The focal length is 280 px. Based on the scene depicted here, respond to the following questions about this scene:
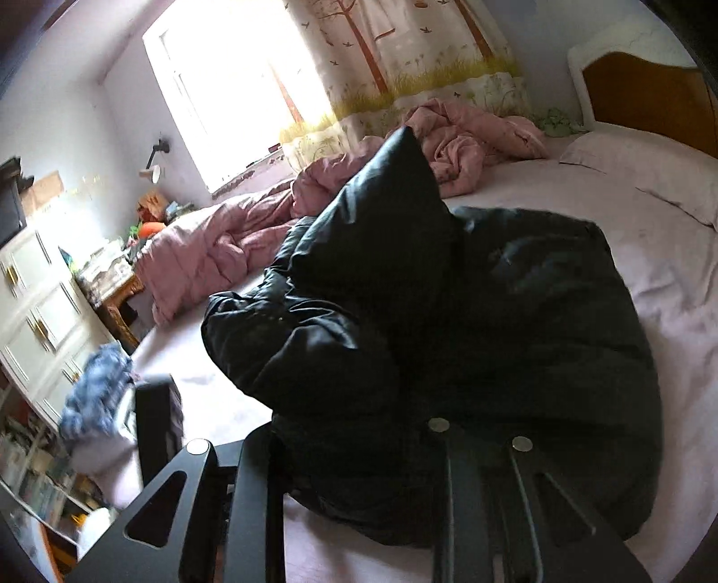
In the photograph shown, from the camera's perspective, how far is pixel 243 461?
6.5 centimetres

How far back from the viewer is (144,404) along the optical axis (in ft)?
0.405

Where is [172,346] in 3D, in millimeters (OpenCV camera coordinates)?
(-485, 115, 605)

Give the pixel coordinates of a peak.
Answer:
[404,147]

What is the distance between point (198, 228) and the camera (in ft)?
2.338

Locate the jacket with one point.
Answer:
(516, 321)

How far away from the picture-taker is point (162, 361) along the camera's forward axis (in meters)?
0.559

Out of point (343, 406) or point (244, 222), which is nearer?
point (343, 406)

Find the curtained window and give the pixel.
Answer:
[251, 80]

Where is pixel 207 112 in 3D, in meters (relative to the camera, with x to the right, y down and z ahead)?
(-0.908, -1.159, 1.201)

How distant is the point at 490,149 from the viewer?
73.3 centimetres

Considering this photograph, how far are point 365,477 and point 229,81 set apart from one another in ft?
5.976

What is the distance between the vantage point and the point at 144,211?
1.334 m

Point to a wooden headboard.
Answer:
[650, 98]

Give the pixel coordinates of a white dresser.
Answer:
[31,306]

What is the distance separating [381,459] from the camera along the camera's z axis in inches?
3.05

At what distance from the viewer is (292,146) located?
111.4 cm

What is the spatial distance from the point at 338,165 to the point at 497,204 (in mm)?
460

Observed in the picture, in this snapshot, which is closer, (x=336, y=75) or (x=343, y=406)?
(x=343, y=406)

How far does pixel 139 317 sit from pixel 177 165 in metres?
0.989

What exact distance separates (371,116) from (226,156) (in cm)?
90.2

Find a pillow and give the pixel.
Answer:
[650, 170]

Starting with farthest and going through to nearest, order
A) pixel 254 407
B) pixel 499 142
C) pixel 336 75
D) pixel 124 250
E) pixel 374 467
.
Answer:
pixel 124 250 → pixel 336 75 → pixel 499 142 → pixel 254 407 → pixel 374 467
